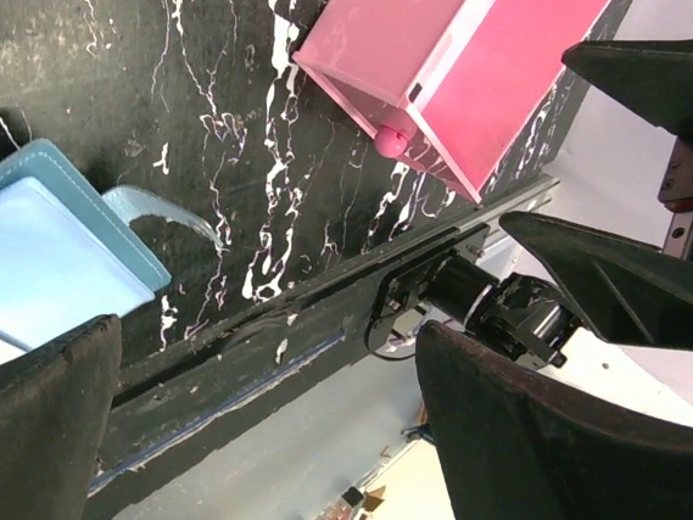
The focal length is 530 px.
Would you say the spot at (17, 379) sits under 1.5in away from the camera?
No.
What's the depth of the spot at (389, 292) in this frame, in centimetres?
53.3
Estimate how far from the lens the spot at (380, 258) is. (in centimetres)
48.8
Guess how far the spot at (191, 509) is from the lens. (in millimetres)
472
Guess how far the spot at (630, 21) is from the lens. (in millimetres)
650
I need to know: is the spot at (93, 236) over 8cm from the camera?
Yes.
